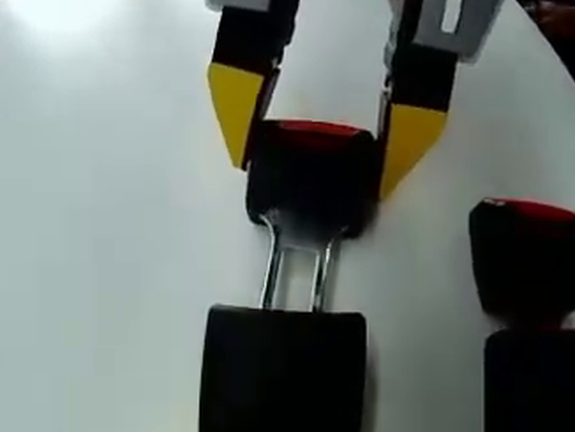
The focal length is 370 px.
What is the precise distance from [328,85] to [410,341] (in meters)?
0.141

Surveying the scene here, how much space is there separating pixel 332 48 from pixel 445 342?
181 millimetres

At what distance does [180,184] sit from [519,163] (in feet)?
0.578

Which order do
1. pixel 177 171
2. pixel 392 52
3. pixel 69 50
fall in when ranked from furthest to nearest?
pixel 69 50 > pixel 177 171 > pixel 392 52

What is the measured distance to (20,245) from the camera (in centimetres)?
16.2

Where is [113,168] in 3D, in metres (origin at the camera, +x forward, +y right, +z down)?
(0.180, -0.090, -0.028)

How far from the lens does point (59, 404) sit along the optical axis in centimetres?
12.3

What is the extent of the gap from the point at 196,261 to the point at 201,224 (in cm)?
1.8

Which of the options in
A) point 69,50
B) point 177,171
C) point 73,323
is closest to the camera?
point 73,323

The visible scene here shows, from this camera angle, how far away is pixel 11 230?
167 mm

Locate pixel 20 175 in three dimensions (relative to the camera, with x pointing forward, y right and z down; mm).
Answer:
(186, -161, -33)

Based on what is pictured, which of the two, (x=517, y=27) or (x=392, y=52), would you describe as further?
(x=517, y=27)

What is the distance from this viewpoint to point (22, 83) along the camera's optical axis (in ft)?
0.776

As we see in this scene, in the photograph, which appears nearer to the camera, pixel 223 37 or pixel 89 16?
pixel 223 37

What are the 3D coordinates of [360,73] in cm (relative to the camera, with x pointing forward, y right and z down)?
(20.7, 4.3, -8.5)

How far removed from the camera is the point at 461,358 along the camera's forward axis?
5.07 inches

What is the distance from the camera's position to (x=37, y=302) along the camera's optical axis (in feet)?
0.479

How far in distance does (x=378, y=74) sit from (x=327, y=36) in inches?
1.93

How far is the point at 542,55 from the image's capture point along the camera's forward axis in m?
0.231

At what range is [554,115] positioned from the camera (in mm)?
196

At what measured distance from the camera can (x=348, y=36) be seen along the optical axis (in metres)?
0.227

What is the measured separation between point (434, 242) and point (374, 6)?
199mm

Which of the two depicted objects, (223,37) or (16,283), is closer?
(223,37)
